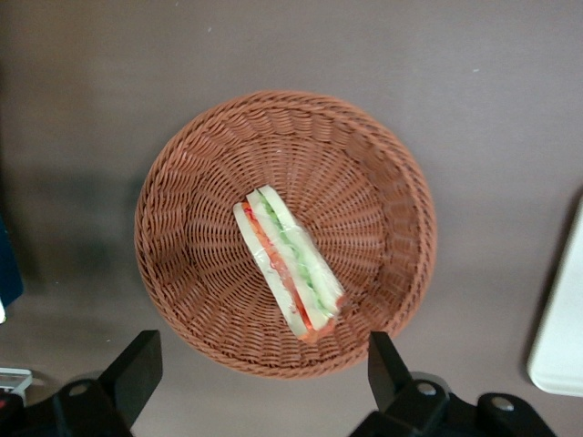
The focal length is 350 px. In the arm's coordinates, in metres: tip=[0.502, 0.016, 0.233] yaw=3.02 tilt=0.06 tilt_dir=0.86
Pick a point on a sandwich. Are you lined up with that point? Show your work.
Sandwich: pixel (289, 261)
Where the gripper would land: (285, 243)
Offset right in the image ≈ 0.004 m
Offset up in the image ≈ -0.014 m
Image right, in the arm's axes = (cos(yaw), sin(yaw)) = (cos(3.02), sin(3.02)) = (-0.993, 0.121)
Image up, in the arm's axes = (-sin(yaw), cos(yaw)) = (-0.121, -0.993)
Move = offset right × image right + offset up × image up = 0.004 × (-0.993, 0.121) + (-0.014) × (-0.121, -0.993) = (-0.002, 0.014) m
Goal = tip + move = (0.502, 0.016) + (-0.002, 0.014) = (0.500, 0.030) m
Length of the move = √((-0.002)² + 0.014²) = 0.014 m
Lined up (within 0.02 m)? 0.014 < 0.02, so yes
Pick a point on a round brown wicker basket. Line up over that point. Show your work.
Round brown wicker basket: pixel (183, 227)
Where the gripper would land: (285, 243)
Offset right in the image ≈ -0.115 m
Offset up in the image ≈ 0.000 m
Image right, in the arm's axes = (cos(yaw), sin(yaw)) = (cos(3.02), sin(3.02)) = (-0.993, 0.121)
Image up, in the arm's axes = (-sin(yaw), cos(yaw)) = (-0.121, -0.993)
Move = offset right × image right + offset up × image up = -0.115 × (-0.993, 0.121) + 0.000 × (-0.121, -0.993) = (0.114, -0.014) m
Goal = tip + move = (0.502, 0.016) + (0.114, -0.014) = (0.616, 0.002) m
Length of the move = √(0.114² + (-0.014)²) = 0.115 m
Lined up before moving (within 0.02 m)? 0.115 ≥ 0.02, so no
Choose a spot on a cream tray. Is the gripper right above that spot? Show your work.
Cream tray: pixel (559, 337)
Where the gripper would land: (285, 243)
Offset right in the image ≈ 0.316 m
Offset up in the image ≈ -0.140 m
Image right, in the arm's axes = (cos(yaw), sin(yaw)) = (cos(3.02), sin(3.02)) = (-0.993, 0.121)
Image up, in the arm's axes = (-sin(yaw), cos(yaw)) = (-0.121, -0.993)
Move = offset right × image right + offset up × image up = 0.316 × (-0.993, 0.121) + (-0.140) × (-0.121, -0.993) = (-0.297, 0.177) m
Goal = tip + move = (0.502, 0.016) + (-0.297, 0.177) = (0.205, 0.193) m
Length of the move = √((-0.297)² + 0.177²) = 0.346 m
Lined up (within 0.02 m)? 0.346 ≥ 0.02, so no
